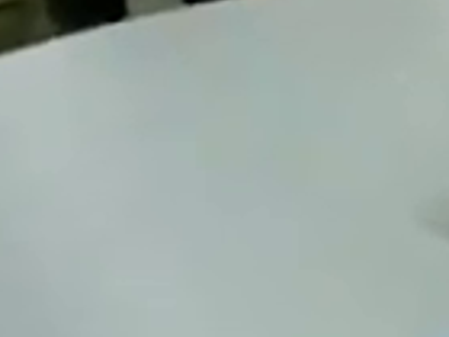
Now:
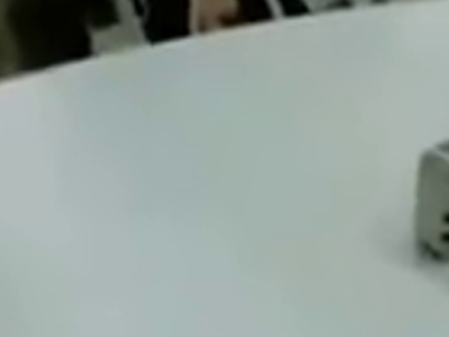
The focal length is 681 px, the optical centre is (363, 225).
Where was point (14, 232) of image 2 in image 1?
[47, 209]
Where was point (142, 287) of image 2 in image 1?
[184, 270]
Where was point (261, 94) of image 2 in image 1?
[306, 61]
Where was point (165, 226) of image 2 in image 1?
[207, 203]
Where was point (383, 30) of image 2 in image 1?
out of view
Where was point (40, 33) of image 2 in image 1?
out of view
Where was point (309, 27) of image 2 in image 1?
out of view
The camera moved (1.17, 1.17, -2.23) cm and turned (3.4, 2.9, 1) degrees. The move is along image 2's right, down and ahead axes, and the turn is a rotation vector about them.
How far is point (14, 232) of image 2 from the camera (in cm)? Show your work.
Match in image 1: (47, 209)
Lens distortion: too large to triangulate
Depth by eye ≈ 40.8 cm
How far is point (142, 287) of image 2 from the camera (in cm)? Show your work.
Match in image 1: (184, 270)
Lens distortion: too large to triangulate
Depth by eye ≈ 36.9 cm
